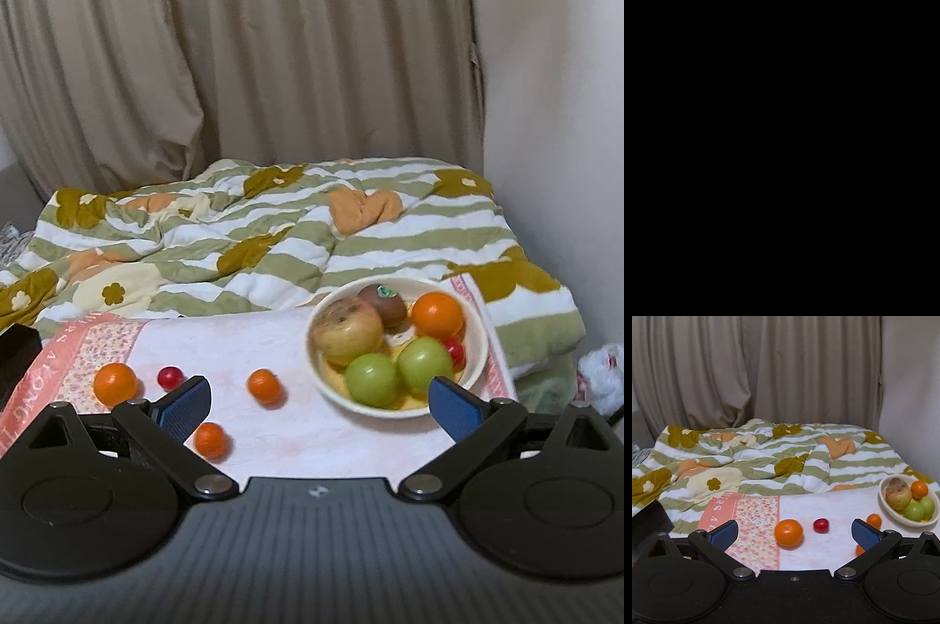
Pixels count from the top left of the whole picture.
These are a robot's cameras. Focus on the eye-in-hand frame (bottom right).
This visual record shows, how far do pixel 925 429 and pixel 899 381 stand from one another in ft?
1.394

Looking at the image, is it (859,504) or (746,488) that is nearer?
(859,504)

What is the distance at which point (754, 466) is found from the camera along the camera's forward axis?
88.8 centimetres

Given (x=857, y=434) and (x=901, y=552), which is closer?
(x=901, y=552)

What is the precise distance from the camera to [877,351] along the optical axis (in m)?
1.059

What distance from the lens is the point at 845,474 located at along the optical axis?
0.843m

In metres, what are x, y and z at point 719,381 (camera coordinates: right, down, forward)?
(-0.504, -0.662, 1.141)

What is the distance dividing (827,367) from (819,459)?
2.880 ft

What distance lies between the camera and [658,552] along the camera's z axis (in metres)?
0.072

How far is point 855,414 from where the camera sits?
1.491 m

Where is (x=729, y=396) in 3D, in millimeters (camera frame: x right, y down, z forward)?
(-427, -561, 1209)

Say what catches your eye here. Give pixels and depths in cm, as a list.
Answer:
- cloth [831,506]: 42.3 cm

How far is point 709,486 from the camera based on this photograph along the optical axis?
75.8 cm

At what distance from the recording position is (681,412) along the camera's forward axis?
4.146ft

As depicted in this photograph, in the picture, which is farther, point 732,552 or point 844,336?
point 844,336

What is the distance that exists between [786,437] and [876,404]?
84.6cm

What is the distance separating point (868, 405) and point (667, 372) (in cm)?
175.3

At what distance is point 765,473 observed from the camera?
0.842 meters
